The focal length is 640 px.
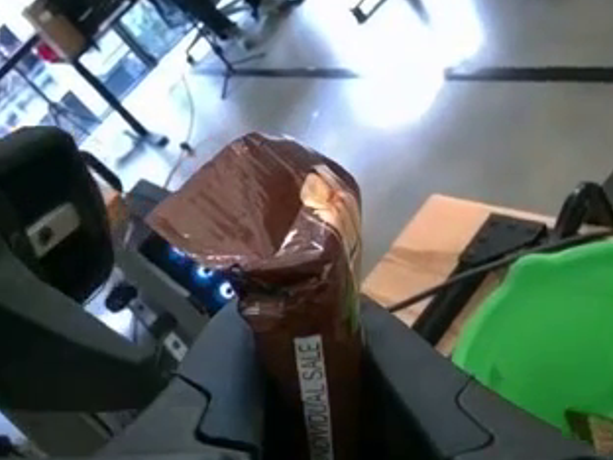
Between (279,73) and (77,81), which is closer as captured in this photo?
(279,73)

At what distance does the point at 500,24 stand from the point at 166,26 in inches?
96.54

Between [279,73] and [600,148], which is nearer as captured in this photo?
[600,148]

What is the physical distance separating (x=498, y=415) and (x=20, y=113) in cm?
441.6

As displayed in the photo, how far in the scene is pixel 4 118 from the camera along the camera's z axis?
12.992ft

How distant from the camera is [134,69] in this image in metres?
4.289

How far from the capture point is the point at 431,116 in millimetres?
2513

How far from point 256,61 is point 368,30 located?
101.8 centimetres

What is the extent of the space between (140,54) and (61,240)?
438.7cm

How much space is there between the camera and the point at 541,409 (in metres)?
0.436

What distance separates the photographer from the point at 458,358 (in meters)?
0.401

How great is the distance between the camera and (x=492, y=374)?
40.9cm

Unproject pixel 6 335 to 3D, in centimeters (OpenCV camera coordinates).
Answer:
(-7.0, 2.5, 14.5)

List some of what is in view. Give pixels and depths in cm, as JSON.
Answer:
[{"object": "single brown-wrapped candy", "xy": [283, 299], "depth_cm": 7.0}]

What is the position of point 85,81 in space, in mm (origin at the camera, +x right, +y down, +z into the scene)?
(-1456, -976, 4087)

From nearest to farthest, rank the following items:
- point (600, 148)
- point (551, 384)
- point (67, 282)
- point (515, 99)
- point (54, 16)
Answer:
point (67, 282)
point (551, 384)
point (600, 148)
point (515, 99)
point (54, 16)

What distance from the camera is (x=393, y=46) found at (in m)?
3.135

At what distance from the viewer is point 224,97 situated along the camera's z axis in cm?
413.2
